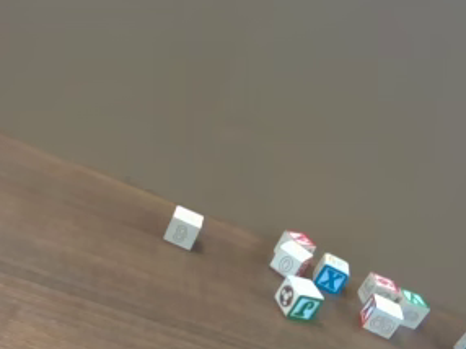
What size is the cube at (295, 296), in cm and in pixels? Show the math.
Real span ≈ 4.1 cm
Edges: (279, 287), (317, 309)
Span in pixels = √((317 − 279)² + (309 − 287)²) = 44 px
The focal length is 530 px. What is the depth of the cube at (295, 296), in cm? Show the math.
Depth = focal length × real span / span in pixels = 530 × 4.1 / 44 = 49.4 cm
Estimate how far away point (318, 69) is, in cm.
55.0
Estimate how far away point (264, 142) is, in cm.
59.2
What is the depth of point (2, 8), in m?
0.541
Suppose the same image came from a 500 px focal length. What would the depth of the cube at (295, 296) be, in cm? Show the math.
Depth = focal length × real span / span in pixels = 500 × 4.1 / 44 = 46.6 cm
